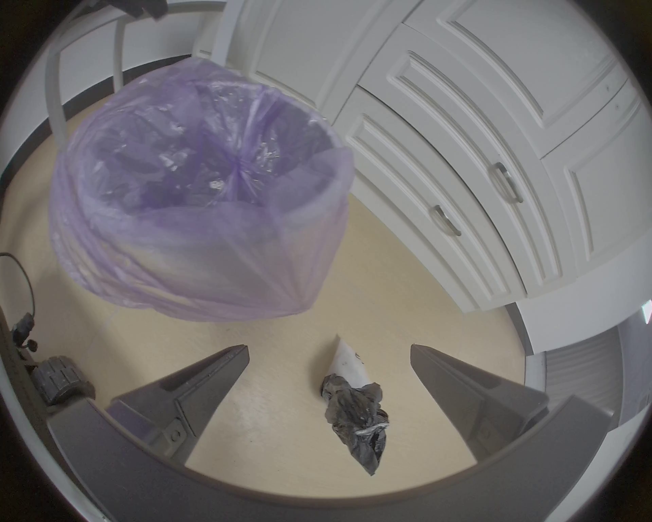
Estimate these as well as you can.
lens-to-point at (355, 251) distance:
442mm.
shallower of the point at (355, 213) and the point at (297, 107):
The point at (297, 107).
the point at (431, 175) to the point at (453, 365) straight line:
445mm.
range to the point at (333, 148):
154mm.
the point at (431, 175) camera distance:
363mm.
